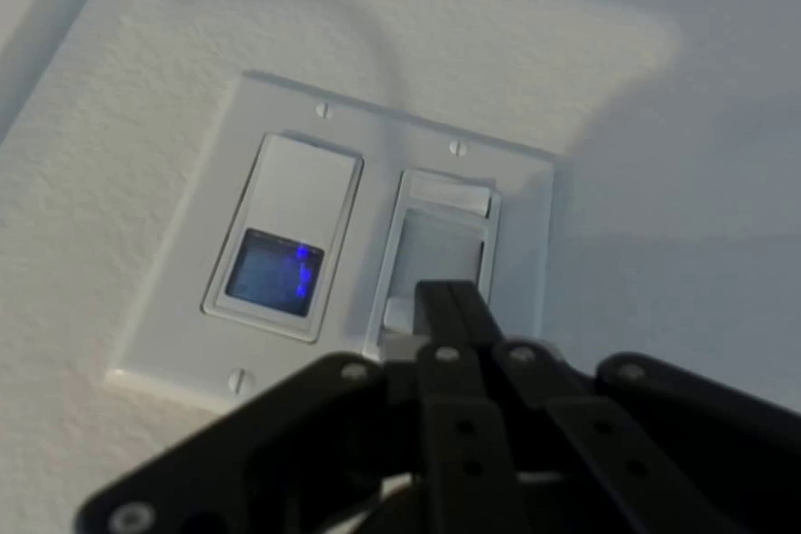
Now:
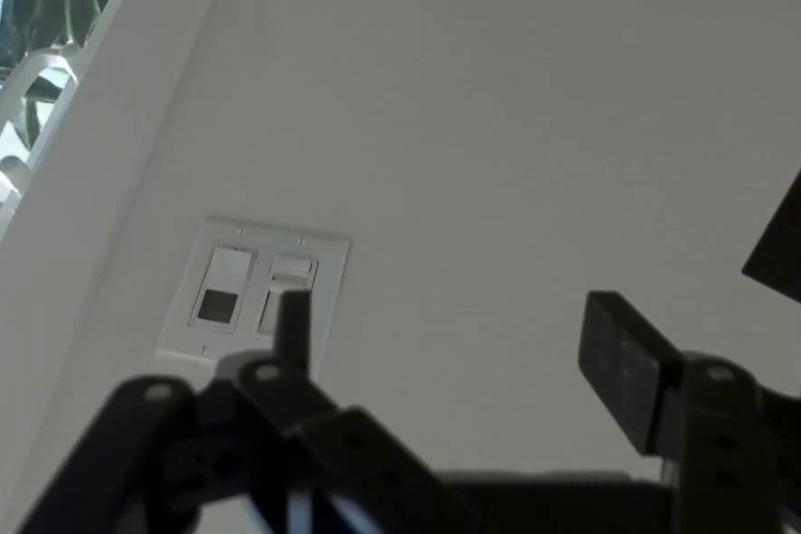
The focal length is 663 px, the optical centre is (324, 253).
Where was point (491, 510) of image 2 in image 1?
on the gripper
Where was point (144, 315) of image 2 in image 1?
[82, 275]
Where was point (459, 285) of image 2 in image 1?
[788, 283]
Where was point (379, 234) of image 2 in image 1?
[609, 159]
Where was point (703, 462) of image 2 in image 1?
on the gripper
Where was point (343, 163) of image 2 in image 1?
[518, 16]
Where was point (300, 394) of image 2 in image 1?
on the gripper
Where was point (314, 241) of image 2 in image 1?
[484, 154]
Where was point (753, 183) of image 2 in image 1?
out of view
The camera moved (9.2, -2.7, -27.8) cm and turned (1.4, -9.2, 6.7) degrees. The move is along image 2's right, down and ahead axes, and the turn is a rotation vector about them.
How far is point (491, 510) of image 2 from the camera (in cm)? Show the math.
In image 1: it moves with the camera, so can't triangulate
Depth ≈ 8.8 cm
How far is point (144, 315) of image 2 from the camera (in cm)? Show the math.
In image 1: (82, 275)
Lens distortion: small
Corrected for the turn = (82, 275) rotated by (-1.4, 9.2, -6.7) degrees = (201, 311)
Shift in x = 201 - 144 = 57 px
Pixels from centre = 201 - 324 = -123 px
Depth = (focal length * move right - pixels from centre * move ahead) / shift = (663 * 9.2 - (-123) * (-27.8)) / 57 = (6099.6 - 3419.4) / 57 = 2680.2 / 57 = 47.0 cm
